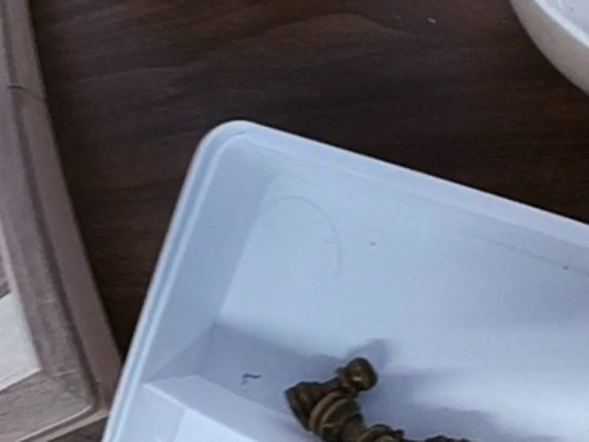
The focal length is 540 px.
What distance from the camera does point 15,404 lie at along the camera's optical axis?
0.181m

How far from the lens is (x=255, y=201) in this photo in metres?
0.186

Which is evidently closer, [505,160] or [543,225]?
[543,225]

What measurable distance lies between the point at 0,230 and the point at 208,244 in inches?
3.77

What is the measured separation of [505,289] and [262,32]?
0.133m

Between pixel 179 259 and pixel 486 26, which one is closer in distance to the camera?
pixel 179 259

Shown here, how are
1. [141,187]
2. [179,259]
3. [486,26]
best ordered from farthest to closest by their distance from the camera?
[141,187] > [486,26] > [179,259]

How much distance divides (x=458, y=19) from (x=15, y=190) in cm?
18.4

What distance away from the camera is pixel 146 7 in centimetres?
22.6

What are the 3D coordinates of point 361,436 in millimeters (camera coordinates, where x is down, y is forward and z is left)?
(62, 145, -19)

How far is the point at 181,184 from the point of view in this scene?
20.3cm

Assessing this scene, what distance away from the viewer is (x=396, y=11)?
0.622 feet

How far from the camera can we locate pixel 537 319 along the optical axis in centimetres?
15.3

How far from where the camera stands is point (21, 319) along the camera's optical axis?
18.5 centimetres

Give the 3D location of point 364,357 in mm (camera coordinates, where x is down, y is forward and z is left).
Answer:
(44, 167, -22)

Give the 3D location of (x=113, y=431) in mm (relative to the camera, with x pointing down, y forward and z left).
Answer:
(65, 150, 56)

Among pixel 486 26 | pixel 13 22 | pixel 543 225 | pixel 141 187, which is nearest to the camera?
pixel 543 225

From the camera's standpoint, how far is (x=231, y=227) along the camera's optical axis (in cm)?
17.7

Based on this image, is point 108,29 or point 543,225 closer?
point 543,225

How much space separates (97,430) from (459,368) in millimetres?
141

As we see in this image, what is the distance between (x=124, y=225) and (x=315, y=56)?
100 millimetres

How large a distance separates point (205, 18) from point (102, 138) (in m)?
0.067

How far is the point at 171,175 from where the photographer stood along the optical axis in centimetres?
20.5
